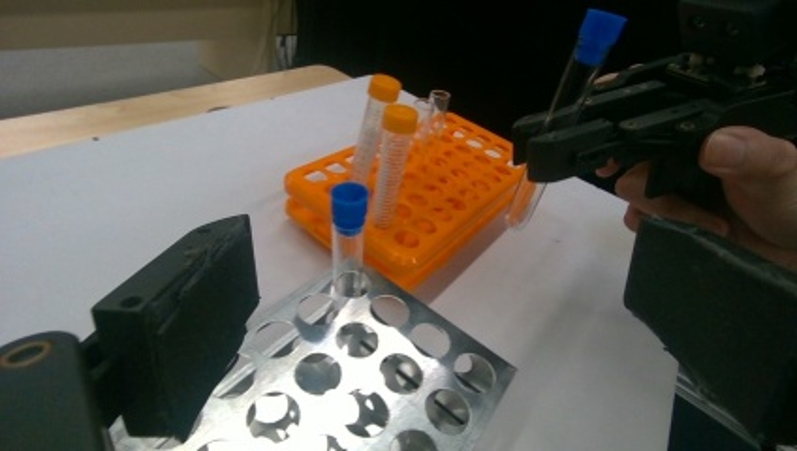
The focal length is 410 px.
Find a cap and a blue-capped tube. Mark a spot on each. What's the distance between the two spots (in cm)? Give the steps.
Cap: at (350, 192), depth ≈ 17.0 cm
Blue-capped tube: at (602, 25), depth ≈ 16.8 cm
Difference in the image plane ≈ 12.6 cm
Depth difference = 17.0 - 16.8 = 0.2 cm
Total distance = √(difference in the image plane² + depth difference²) = √(12.6² + 0.2²) = 12.6 cm
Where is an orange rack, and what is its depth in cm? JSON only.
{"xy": [461, 175], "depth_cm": 36.6}
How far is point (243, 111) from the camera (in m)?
0.462
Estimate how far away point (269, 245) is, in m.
0.310
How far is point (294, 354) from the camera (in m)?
0.165
